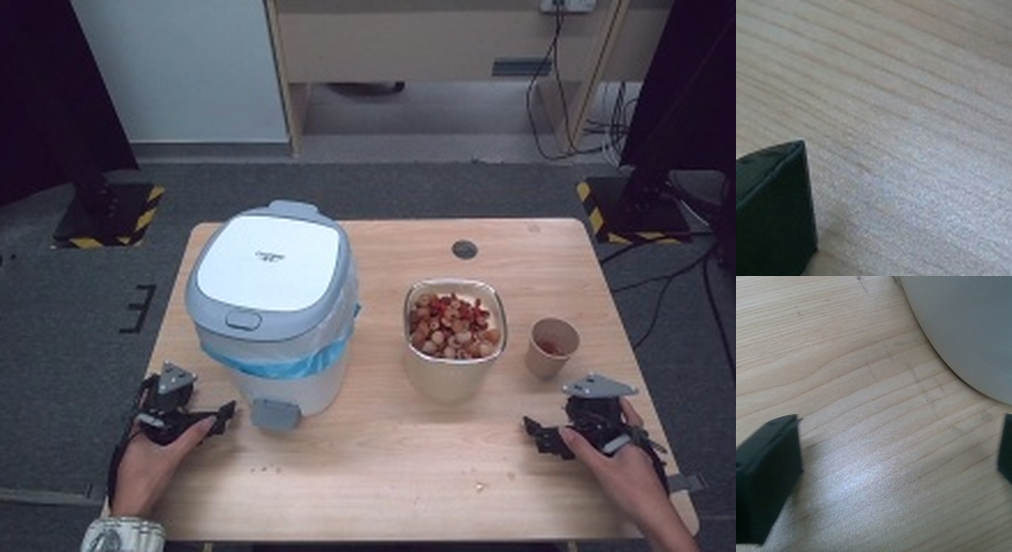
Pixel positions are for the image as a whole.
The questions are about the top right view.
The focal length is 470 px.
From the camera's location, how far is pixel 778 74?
127mm

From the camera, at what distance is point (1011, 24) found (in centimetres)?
11.7

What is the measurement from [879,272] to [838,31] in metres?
0.064

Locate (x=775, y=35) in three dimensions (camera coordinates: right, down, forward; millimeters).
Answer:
(-25, -27, 133)

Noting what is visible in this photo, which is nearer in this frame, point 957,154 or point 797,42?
point 957,154

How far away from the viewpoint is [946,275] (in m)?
0.096

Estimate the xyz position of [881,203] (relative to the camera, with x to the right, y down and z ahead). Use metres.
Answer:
(0.002, 0.014, 0.106)

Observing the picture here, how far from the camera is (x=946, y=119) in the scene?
11.0 centimetres

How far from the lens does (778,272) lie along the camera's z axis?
8.1cm

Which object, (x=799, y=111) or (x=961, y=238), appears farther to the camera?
(x=799, y=111)

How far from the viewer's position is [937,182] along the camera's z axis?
0.104 metres

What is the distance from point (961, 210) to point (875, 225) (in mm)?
19

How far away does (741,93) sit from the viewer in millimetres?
127

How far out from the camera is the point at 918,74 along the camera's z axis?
0.385 feet

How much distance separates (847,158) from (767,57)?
0.122ft

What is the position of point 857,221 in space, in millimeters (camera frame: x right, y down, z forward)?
(-3, 18, 105)

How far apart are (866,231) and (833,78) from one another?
0.040m

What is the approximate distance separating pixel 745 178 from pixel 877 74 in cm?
5.2

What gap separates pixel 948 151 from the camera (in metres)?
0.107
